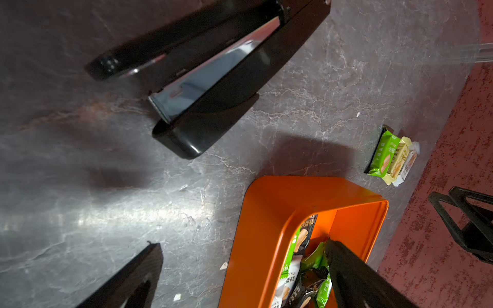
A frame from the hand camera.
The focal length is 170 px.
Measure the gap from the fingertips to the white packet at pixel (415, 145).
43.5 cm
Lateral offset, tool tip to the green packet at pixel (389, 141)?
Right 23.3 cm
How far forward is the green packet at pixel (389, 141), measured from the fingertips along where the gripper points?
19.4 cm
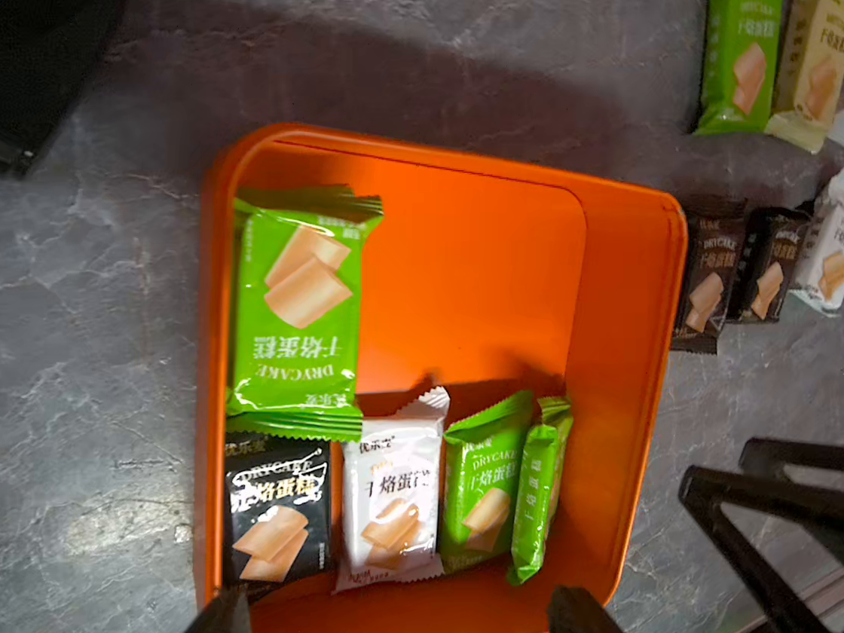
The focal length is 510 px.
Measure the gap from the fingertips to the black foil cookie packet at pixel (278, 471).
11.3 cm
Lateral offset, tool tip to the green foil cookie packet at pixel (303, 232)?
Left 3.2 cm
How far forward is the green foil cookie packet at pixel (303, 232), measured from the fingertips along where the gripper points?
10.1 cm
